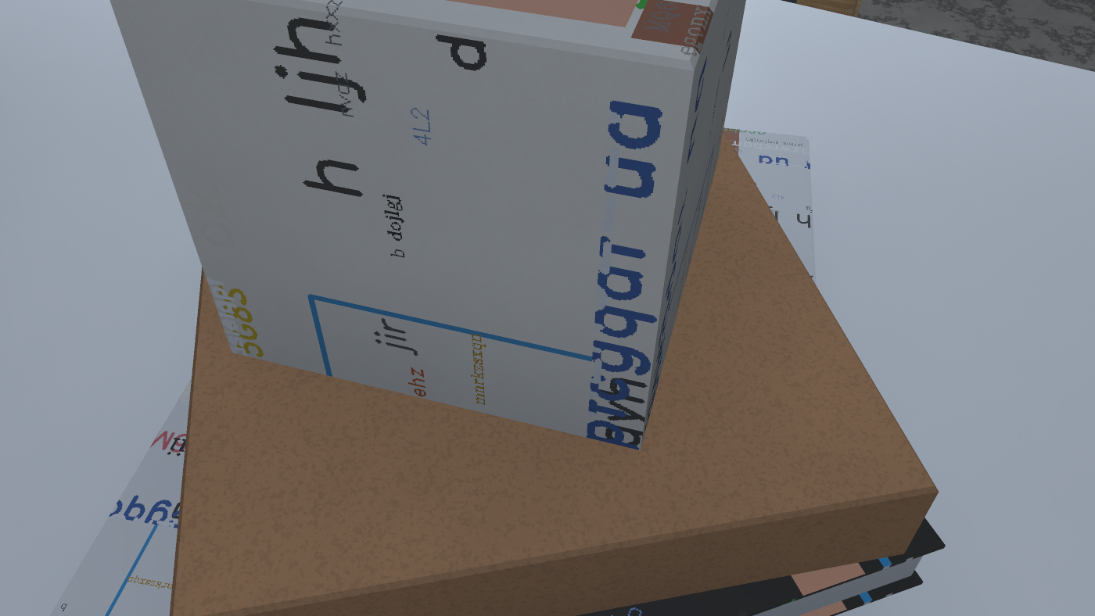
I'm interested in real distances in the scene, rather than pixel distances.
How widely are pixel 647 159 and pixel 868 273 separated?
178mm

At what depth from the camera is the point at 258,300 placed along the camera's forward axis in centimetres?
16.4

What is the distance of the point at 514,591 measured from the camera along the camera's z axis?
154mm

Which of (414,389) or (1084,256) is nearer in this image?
(414,389)

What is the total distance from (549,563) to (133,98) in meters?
0.27

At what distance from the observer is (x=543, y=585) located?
0.506 feet

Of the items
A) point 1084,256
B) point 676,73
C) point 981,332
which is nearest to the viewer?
point 676,73

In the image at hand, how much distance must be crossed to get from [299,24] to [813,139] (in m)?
0.24

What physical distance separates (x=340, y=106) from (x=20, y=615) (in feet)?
0.47

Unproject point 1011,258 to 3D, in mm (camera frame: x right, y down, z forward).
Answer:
(143, -15, 281)

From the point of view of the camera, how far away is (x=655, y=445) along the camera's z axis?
16.5cm

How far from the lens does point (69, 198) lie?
29.7 cm

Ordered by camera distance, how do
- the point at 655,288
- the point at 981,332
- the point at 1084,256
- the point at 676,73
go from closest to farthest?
the point at 676,73 < the point at 655,288 < the point at 981,332 < the point at 1084,256

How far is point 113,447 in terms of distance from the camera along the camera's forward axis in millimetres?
227

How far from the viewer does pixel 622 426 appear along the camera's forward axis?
0.16 meters

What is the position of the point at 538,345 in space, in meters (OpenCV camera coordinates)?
(-0.001, 0.006, 0.151)

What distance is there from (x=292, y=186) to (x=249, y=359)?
50mm

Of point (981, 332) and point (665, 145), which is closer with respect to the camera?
point (665, 145)

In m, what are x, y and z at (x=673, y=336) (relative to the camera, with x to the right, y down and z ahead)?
(0.026, 0.006, 0.184)

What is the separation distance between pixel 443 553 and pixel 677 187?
0.07m

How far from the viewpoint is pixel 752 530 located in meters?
0.16

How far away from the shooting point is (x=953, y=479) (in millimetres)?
223
